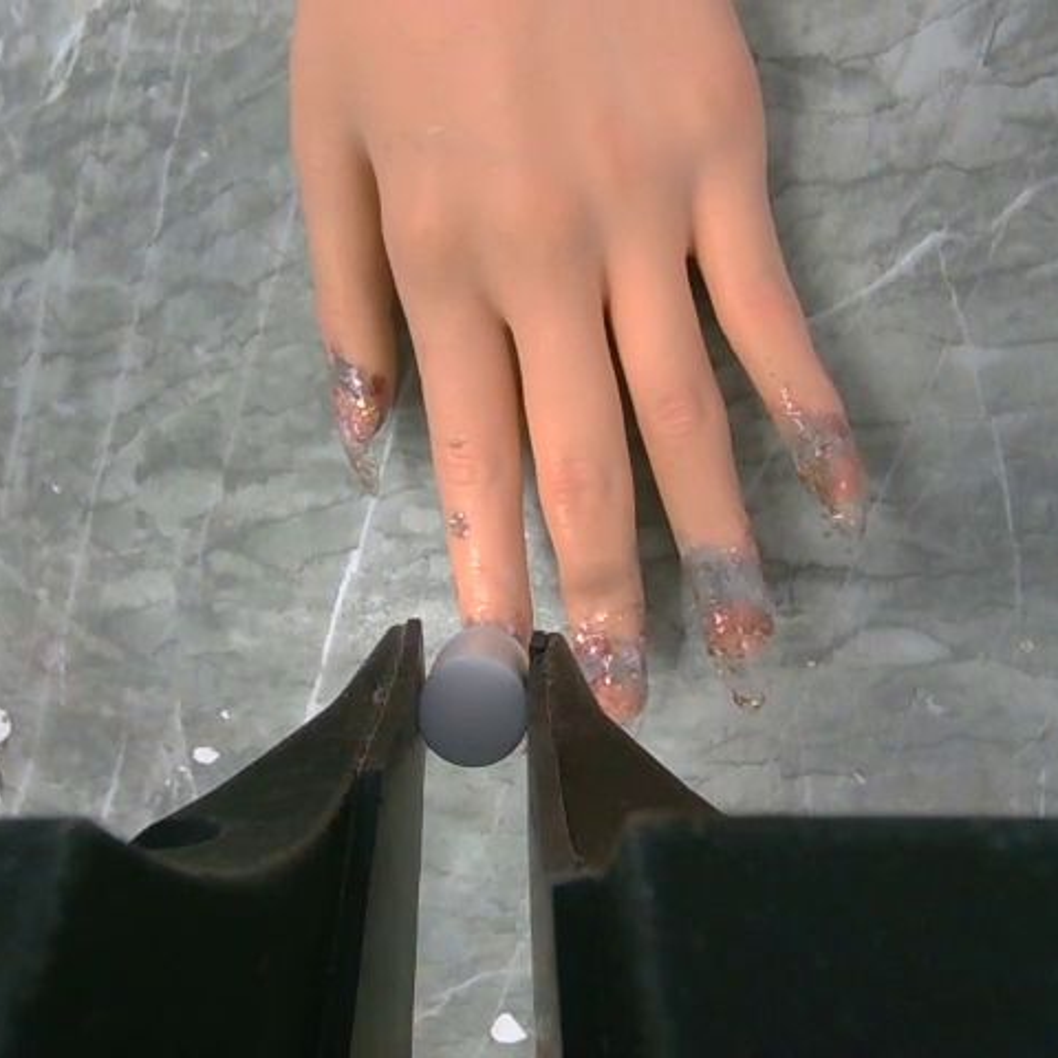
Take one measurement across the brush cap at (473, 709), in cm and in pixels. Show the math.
Physical size ≈ 2.0 cm
Endpoints: (473, 627), (473, 768)
Apparent size = 768 - 627 = 141 px
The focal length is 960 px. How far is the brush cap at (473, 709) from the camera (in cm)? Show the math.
Depth = focal length × physical size / apparent size = 960 × 2.0 / 141 = 13.6 cm
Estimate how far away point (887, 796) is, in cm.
19.2
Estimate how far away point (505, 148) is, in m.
0.154
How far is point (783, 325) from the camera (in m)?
0.163
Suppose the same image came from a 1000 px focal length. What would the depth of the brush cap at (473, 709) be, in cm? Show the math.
Depth = focal length × physical size / apparent size = 1000 × 2.0 / 141 = 14.2 cm
